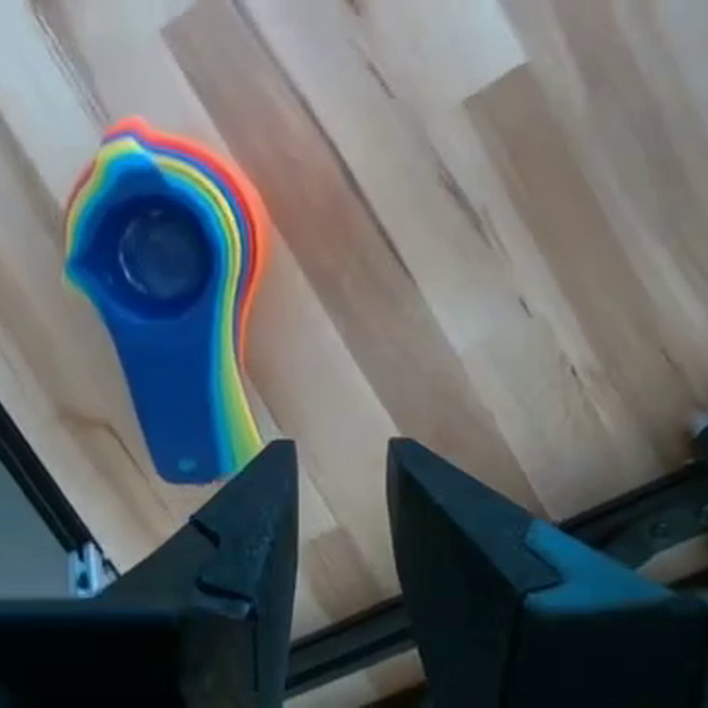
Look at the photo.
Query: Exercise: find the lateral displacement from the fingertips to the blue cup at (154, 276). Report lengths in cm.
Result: left 6.4
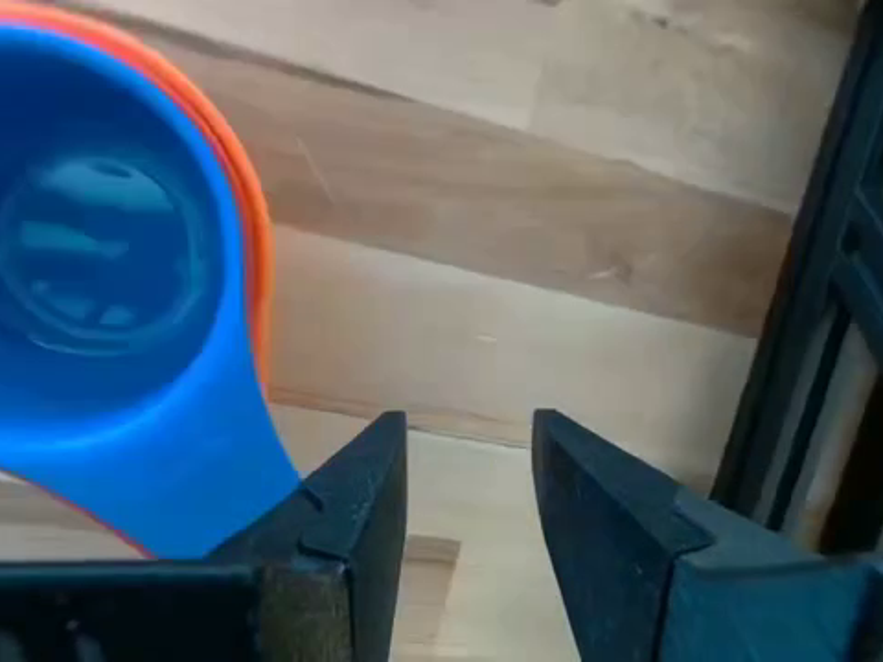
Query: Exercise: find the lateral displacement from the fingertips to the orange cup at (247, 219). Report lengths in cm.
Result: left 4.4
